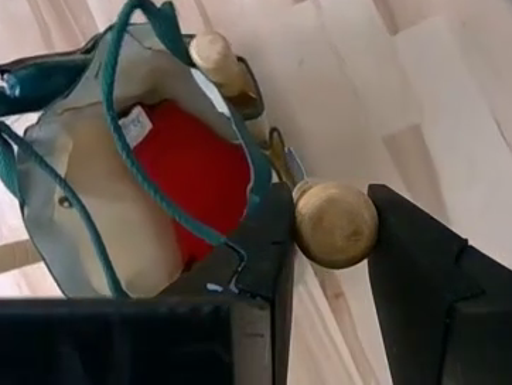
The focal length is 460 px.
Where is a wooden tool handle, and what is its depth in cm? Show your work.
Location: (334, 208)
Edge pixels: (335, 183), (335, 268)
Apparent size = 268 - 183 = 85 px
Physical size ~ 1.6 cm
Distance = focal length * physical size / apparent size = 460 * 1.6 / 85 = 8.7 cm
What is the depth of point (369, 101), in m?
0.37
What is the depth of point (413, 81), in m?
0.36
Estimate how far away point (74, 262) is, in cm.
26.3
